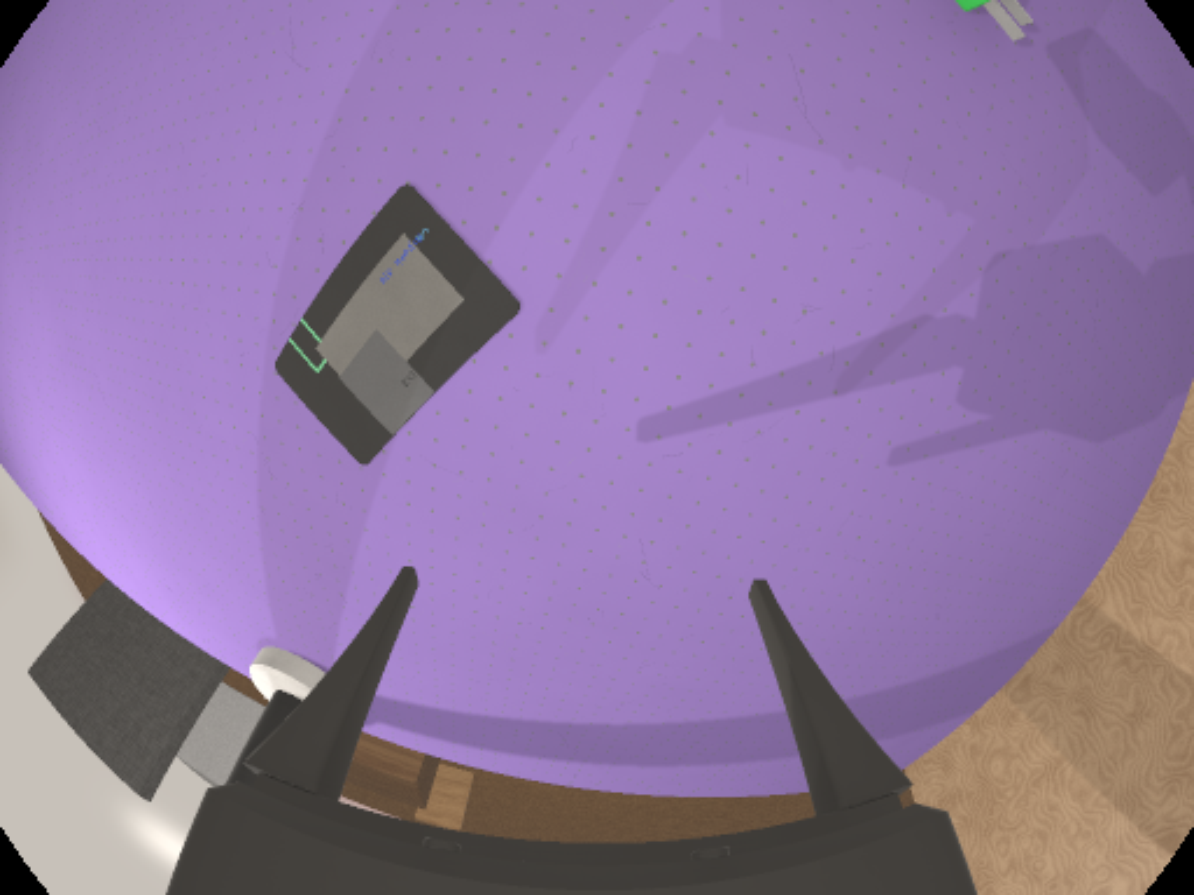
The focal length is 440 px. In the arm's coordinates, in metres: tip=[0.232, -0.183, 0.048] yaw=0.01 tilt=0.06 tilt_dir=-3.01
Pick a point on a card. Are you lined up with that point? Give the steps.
Card: pixel (392, 325)
Going straight down, the gripper lands at: (595, 490)
Error right in the picture ≈ -0.065 m
Error up in the picture ≈ 0.055 m
Picture right, in the arm's axes = (cos(yaw), sin(yaw)) = (cos(0.01), sin(0.01)) = (1.000, 0.010)
Picture up, in the arm's axes = (-sin(yaw), cos(yaw)) = (-0.010, 1.000)
Move = error right * picture right + error up * picture up = -0.065 * (1.000, 0.010) + 0.055 * (-0.010, 1.000) = (-0.066, 0.054) m
Target = tip + move = (0.232, -0.183) + (-0.066, 0.054) = (0.166, -0.129) m
Distance to move = sqrt((-0.066)^2 + 0.054^2) = 0.085 m
Lined up (within 0.02 m)? 0.085 >= 0.02, so no
